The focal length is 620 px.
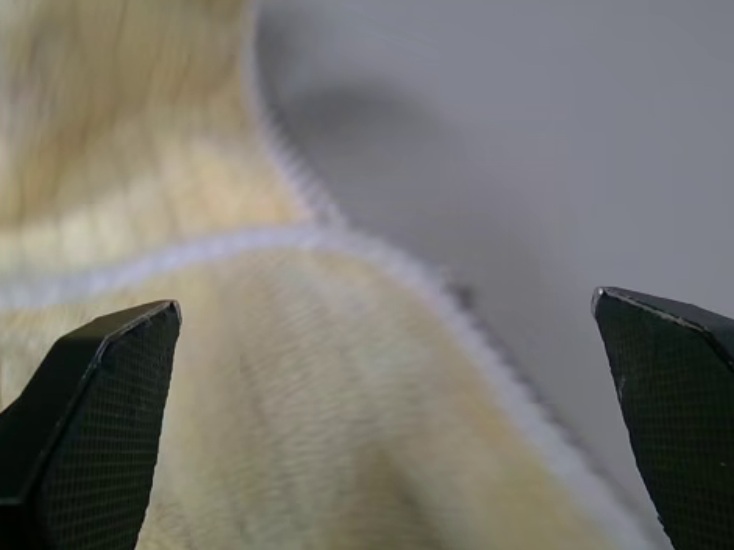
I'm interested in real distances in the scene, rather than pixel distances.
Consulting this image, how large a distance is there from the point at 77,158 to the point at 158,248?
0.06 m

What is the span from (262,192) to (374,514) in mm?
121

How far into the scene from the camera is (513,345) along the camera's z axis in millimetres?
182

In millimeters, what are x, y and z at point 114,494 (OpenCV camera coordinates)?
(-31, 27, 72)

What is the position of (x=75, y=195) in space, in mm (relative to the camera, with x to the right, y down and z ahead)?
(-106, -29, 218)

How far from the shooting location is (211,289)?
187 mm

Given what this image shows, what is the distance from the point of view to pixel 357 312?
187 mm

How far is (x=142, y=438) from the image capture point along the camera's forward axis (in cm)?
8.3

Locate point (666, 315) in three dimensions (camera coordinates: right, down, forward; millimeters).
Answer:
(41, 6, 87)

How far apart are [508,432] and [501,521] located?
0.94 inches

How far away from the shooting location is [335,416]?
0.541ft

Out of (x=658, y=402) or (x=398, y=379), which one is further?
(x=398, y=379)

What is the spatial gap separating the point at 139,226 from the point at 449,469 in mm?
130

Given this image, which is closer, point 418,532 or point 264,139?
point 418,532

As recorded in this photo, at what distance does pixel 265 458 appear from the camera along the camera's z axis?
157 mm

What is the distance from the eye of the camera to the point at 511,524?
14.9 cm

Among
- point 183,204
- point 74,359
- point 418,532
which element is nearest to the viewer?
point 74,359

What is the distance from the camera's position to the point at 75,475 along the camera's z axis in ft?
0.21

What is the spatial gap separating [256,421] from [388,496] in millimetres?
40

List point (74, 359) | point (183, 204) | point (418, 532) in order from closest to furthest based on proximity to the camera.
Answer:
point (74, 359) → point (418, 532) → point (183, 204)

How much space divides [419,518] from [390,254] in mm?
88

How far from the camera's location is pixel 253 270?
19.3 centimetres
